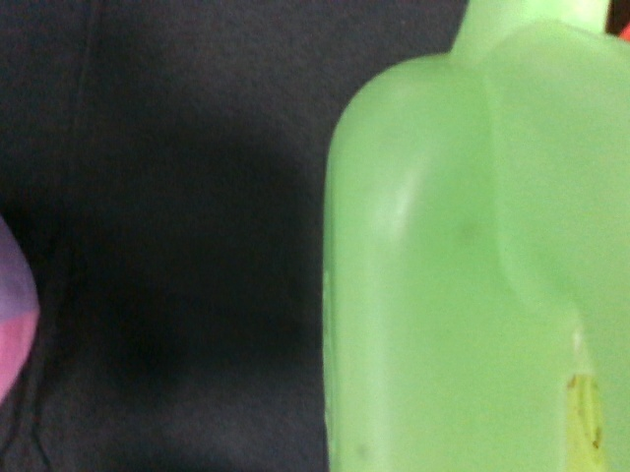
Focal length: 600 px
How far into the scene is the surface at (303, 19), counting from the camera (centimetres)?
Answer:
24 centimetres
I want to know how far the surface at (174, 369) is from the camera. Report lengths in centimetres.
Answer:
25 centimetres
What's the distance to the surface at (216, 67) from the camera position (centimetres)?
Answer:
24 centimetres
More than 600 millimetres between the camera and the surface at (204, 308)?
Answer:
no
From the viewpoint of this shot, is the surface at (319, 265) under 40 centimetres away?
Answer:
yes
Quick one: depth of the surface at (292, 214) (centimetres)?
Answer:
24 centimetres
